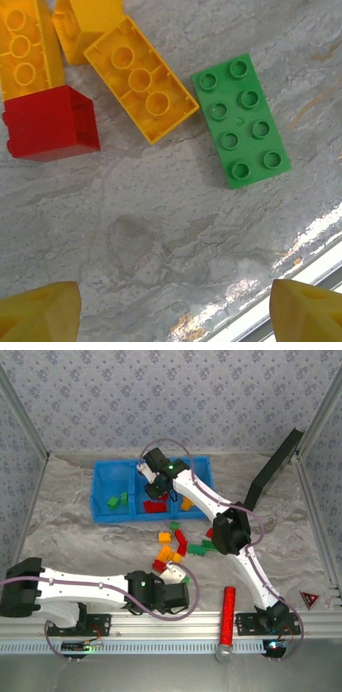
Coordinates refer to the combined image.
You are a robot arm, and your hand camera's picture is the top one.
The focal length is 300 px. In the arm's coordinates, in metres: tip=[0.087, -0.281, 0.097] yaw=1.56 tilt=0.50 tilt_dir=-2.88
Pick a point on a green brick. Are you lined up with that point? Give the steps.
Green brick: at (240, 120)
Spot straight below the gripper: (194, 249)
Error right in the picture ≈ 0.025 m
Error up in the picture ≈ 0.068 m
Picture right, in the arm's axes = (cos(yaw), sin(yaw)) = (cos(1.56), sin(1.56)) = (0.011, 1.000)
Picture up, in the arm's axes = (-sin(yaw), cos(yaw)) = (-1.000, 0.011)
Move = error right · picture right + error up · picture up = 0.025 · (0.011, 1.000) + 0.068 · (-1.000, 0.011) = (-0.068, 0.026) m
New position = tip + move = (0.087, -0.281) + (-0.068, 0.026) = (0.019, -0.255) m
Distance to move = √((-0.068)² + 0.026²) = 0.073 m
Lined up (within 0.02 m)? 0.073 ≥ 0.02, so no
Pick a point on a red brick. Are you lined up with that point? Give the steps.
Red brick: at (51, 123)
Spot straight below the gripper: (194, 249)
Error right in the picture ≈ -0.072 m
Error up in the picture ≈ 0.069 m
Picture right, in the arm's axes = (cos(yaw), sin(yaw)) = (cos(1.56), sin(1.56)) = (0.011, 1.000)
Picture up, in the arm's axes = (-sin(yaw), cos(yaw)) = (-1.000, 0.011)
Move = error right · picture right + error up · picture up = -0.072 · (0.011, 1.000) + 0.069 · (-1.000, 0.011) = (-0.070, -0.071) m
New position = tip + move = (0.087, -0.281) + (-0.070, -0.071) = (0.017, -0.352) m
Distance to move = √((-0.070)² + (-0.071)²) = 0.100 m
Lined up (within 0.02 m)? 0.100 ≥ 0.02, so no
